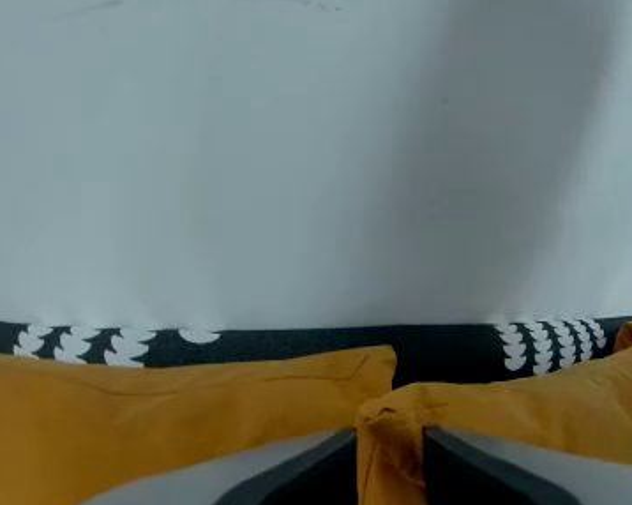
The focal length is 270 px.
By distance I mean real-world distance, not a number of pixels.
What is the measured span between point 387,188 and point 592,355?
1.601 feet

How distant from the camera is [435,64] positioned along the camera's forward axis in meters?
0.193

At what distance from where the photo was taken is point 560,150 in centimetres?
21.9

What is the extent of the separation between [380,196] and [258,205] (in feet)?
0.349

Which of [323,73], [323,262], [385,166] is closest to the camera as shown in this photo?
[323,73]

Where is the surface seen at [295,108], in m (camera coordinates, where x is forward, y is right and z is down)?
(0.208, -0.020, -0.113)

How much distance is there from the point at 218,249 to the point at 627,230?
607 mm

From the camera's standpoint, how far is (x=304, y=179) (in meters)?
0.230

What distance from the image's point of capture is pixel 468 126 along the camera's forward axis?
0.700 feet

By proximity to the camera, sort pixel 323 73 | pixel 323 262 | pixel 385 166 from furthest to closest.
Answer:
1. pixel 323 262
2. pixel 385 166
3. pixel 323 73

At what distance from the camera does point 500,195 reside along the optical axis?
0.241 metres

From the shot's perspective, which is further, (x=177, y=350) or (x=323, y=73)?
(x=177, y=350)

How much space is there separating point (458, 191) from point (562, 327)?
0.333m

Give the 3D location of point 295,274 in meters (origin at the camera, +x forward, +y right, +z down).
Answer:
(0.264, -0.020, 0.021)

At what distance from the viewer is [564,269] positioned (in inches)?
11.30

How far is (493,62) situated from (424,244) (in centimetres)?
19.1

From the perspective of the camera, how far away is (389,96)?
0.204 meters

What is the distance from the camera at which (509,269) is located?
11.00 inches

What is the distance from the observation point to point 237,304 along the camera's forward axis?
272 mm

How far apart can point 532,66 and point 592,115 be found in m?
0.115

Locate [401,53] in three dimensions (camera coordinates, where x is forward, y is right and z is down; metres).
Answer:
(0.190, 0.059, -0.165)

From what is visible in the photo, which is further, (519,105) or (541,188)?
(541,188)

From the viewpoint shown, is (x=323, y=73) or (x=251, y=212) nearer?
(x=323, y=73)
